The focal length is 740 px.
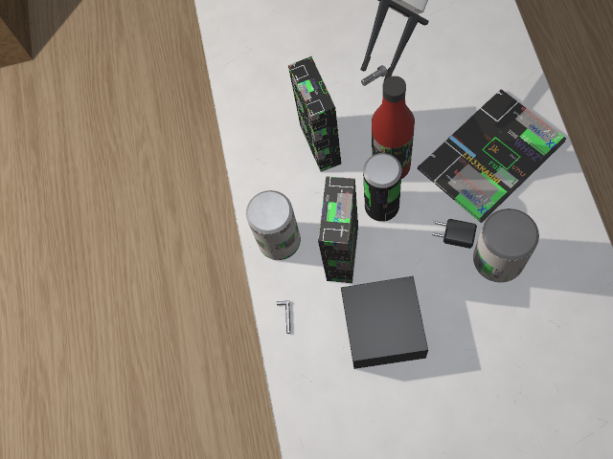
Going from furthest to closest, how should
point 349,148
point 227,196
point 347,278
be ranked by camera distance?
point 227,196, point 349,148, point 347,278

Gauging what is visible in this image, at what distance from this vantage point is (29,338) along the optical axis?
188.7 cm

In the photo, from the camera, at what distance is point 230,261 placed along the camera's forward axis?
6.280 feet

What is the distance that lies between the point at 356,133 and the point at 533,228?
0.334 meters

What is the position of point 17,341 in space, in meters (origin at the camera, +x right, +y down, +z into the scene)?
(-0.744, 0.290, 1.887)

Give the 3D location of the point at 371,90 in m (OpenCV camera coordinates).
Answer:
(0.106, -0.229, 1.224)

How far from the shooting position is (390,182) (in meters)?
1.016

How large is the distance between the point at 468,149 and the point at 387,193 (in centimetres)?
19.8

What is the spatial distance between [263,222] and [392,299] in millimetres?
209

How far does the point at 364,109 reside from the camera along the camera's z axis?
121.3 centimetres

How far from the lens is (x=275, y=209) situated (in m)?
1.030

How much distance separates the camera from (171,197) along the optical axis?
6.547ft

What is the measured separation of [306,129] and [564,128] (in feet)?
1.319

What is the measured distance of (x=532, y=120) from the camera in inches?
45.98

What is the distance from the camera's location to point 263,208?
3.386 ft

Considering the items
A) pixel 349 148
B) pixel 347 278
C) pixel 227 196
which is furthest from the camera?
pixel 227 196

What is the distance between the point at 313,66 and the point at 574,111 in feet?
3.836

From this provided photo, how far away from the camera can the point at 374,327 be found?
3.365 feet

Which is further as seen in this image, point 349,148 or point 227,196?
point 227,196

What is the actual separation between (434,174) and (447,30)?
0.895 ft

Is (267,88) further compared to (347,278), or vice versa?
(267,88)

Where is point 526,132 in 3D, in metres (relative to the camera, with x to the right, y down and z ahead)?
(0.340, -0.150, 1.161)
